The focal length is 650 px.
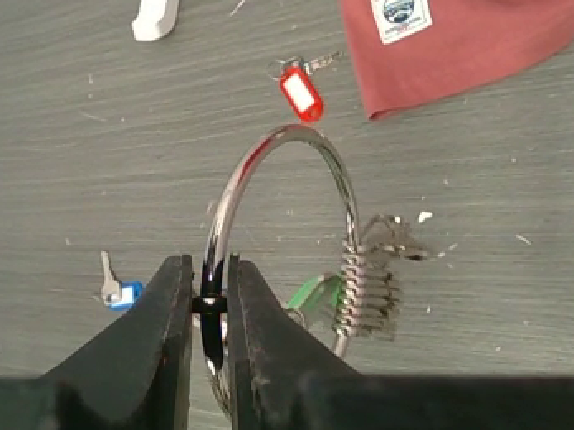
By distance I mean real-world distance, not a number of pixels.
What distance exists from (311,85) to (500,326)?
219 mm

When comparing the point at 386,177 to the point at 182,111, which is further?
the point at 182,111

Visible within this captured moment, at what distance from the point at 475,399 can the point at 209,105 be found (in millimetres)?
535

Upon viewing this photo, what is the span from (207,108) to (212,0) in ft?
0.312

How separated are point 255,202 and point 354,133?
3.89 inches

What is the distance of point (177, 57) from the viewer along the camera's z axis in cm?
57.6

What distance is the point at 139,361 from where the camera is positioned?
3.33 inches

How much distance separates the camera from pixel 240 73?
21.22 inches

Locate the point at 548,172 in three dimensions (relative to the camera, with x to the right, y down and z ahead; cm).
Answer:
(15.9, -2.6, 41.5)

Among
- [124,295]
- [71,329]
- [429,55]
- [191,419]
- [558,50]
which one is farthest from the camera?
[71,329]

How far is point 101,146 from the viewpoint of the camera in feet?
2.035

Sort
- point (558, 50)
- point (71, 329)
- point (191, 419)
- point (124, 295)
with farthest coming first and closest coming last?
point (71, 329) → point (124, 295) → point (191, 419) → point (558, 50)

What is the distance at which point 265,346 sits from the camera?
92 mm

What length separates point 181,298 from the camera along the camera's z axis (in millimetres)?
115

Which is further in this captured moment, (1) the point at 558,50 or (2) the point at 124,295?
(2) the point at 124,295

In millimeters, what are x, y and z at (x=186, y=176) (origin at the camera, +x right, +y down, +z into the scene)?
(-89, -34, 563)

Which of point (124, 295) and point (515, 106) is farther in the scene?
point (124, 295)

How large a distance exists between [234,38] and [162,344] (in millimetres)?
483

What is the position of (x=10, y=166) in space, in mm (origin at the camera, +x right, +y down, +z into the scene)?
(-308, -54, 696)

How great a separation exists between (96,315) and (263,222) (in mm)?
208

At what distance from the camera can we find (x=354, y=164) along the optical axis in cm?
48.2

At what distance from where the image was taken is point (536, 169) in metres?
0.418

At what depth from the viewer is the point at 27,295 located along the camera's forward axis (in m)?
0.668
